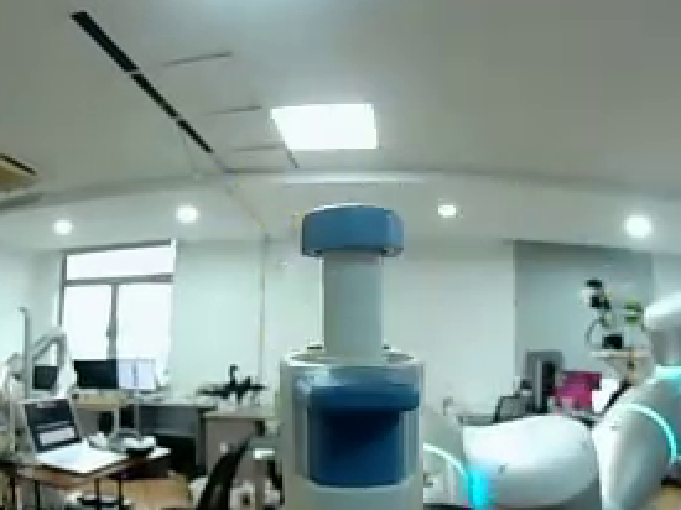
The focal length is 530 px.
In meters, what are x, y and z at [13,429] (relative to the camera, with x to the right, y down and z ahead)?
(-1.713, 0.810, 2.241)

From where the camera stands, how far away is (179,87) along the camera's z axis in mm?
2726

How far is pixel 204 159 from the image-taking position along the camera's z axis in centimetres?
379.3

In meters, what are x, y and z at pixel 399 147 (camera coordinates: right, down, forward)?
(0.406, -0.763, 3.622)

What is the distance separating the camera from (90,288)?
19.043 feet

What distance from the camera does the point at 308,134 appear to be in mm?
3334

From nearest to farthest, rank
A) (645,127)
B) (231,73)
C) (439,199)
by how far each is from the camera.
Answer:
(231,73), (645,127), (439,199)

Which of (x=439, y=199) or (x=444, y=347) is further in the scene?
(x=444, y=347)

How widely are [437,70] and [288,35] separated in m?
0.783

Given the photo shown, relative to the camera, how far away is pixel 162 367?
17.801ft

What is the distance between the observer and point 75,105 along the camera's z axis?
9.027 feet

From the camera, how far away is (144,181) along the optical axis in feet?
13.422

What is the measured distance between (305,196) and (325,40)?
2170 millimetres

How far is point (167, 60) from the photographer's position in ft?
8.038

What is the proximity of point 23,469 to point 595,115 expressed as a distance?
3.405 m

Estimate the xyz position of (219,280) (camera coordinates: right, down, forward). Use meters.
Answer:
(-1.314, 0.258, 5.629)

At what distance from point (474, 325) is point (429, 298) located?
0.540m

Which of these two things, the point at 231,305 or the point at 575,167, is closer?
the point at 575,167

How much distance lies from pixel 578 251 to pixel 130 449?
4.954 metres

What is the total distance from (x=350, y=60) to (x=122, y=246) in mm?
4286

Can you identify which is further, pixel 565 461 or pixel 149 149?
pixel 149 149

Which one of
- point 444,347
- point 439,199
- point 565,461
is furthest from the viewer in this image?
point 444,347

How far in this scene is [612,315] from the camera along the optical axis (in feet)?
7.279
